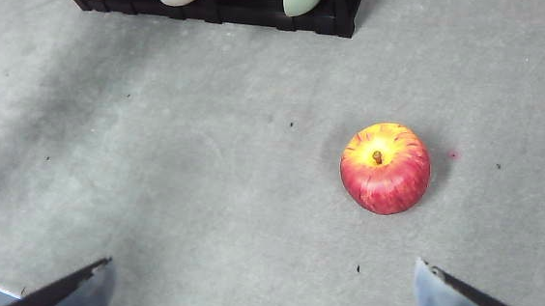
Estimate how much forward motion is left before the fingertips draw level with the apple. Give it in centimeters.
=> roughly 20.3 cm
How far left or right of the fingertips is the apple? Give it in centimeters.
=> 8.5 cm right
